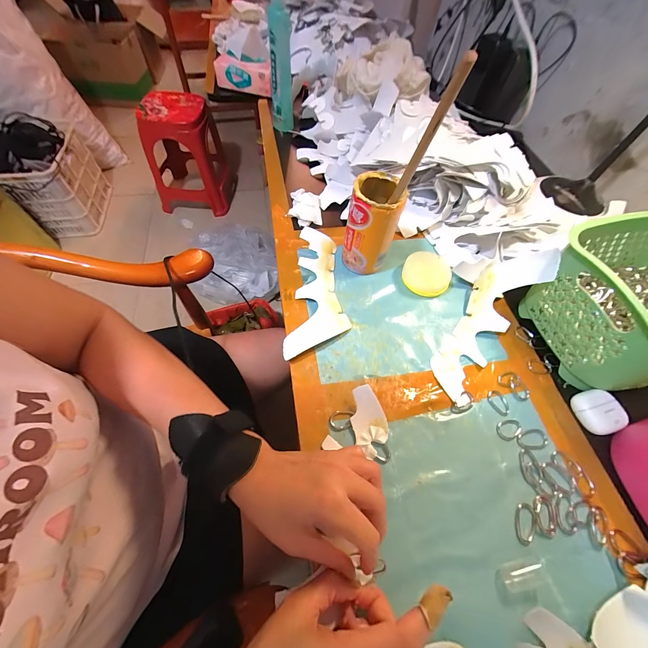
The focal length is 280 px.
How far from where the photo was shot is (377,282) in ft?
1.37

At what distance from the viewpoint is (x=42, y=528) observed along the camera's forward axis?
169mm

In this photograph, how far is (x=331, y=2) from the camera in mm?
580

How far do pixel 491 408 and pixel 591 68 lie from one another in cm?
55.8

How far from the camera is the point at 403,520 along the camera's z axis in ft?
0.89

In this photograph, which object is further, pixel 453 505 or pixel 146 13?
pixel 146 13

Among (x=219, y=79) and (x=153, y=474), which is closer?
(x=153, y=474)

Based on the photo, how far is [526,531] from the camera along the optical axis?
0.878 feet

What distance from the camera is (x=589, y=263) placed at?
0.929ft

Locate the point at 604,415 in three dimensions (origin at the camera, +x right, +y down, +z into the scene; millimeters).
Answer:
(302, 99, 305)

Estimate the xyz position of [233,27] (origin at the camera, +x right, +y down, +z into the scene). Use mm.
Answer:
(-225, -738, 703)

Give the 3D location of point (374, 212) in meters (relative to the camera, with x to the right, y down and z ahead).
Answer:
(0.058, -0.129, 0.327)

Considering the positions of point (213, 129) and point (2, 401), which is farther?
point (213, 129)

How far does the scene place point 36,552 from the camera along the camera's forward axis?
6.42 inches

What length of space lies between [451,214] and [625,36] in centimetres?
33.1

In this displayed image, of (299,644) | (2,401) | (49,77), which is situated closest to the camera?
(2,401)

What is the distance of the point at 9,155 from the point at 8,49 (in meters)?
0.34

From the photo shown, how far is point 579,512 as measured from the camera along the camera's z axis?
280mm

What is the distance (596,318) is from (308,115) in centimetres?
59.9

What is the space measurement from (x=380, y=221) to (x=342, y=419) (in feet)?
0.77

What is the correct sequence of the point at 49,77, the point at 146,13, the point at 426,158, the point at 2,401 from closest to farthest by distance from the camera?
the point at 2,401, the point at 426,158, the point at 49,77, the point at 146,13

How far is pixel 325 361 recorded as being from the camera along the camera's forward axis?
0.35 meters

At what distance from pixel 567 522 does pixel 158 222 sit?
1734 mm
